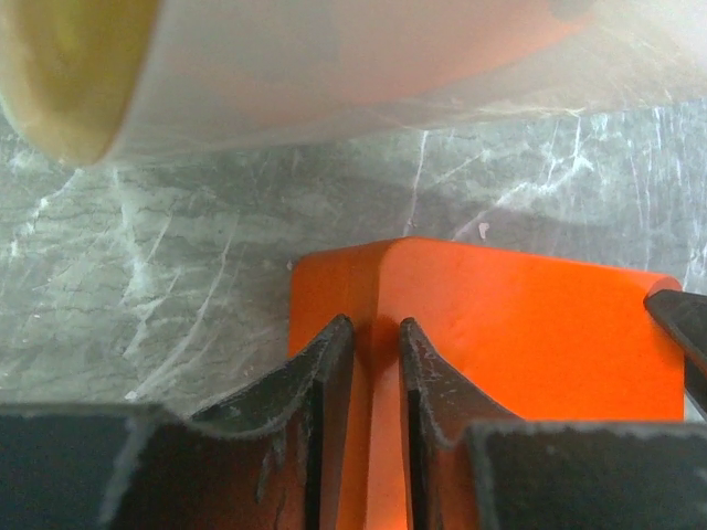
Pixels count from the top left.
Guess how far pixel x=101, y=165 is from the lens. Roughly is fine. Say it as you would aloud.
One hundred sixty-nine millimetres.

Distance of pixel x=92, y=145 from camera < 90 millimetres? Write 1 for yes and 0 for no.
0

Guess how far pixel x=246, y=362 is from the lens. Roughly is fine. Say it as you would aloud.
One hundred ninety-one millimetres.

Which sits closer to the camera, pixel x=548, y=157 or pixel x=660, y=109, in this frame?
Pixel x=548, y=157.

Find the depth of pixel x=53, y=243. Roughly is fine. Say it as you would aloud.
One hundred sixty-one millimetres.

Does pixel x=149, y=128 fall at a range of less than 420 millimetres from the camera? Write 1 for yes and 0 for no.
1

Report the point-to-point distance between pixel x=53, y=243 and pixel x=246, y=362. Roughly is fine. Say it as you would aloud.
Seventy-seven millimetres.

